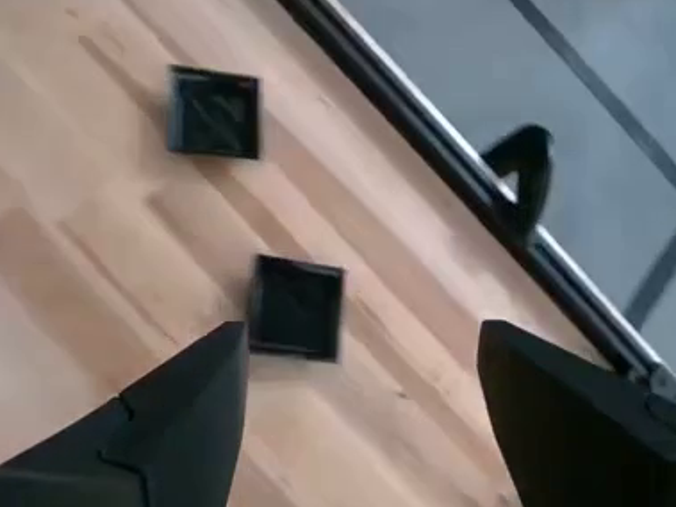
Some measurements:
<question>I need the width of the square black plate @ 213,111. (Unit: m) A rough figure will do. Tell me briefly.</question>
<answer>Approximately 0.06 meters.</answer>
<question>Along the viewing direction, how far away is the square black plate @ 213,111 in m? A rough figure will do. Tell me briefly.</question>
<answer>0.39 meters, roughly.</answer>
